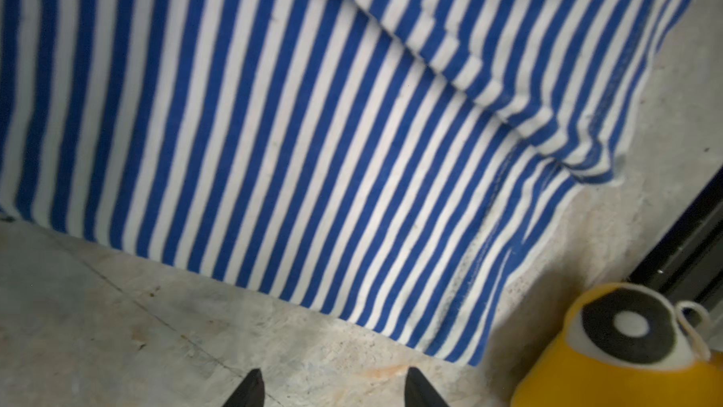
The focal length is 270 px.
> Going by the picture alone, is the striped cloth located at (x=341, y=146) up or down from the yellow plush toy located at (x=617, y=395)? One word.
up
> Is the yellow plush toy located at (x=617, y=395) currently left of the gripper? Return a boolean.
false
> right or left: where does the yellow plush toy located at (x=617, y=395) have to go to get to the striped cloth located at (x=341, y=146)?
left
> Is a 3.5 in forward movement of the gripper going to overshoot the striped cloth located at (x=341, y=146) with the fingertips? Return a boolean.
true
